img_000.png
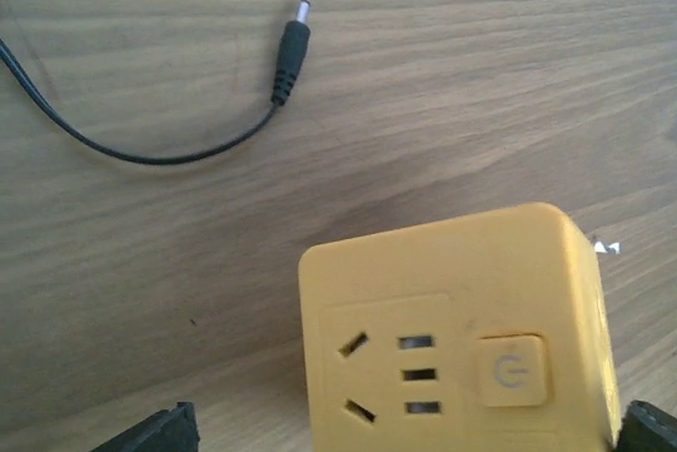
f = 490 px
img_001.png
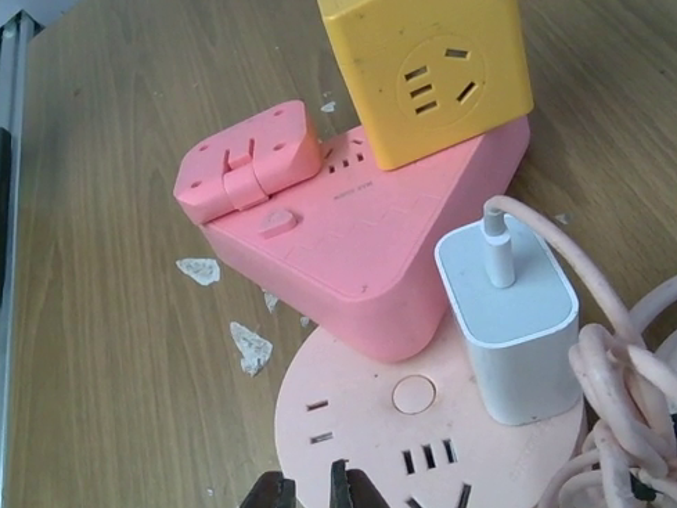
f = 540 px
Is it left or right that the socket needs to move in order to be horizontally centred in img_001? Left.
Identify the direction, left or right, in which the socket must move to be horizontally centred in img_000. Left.
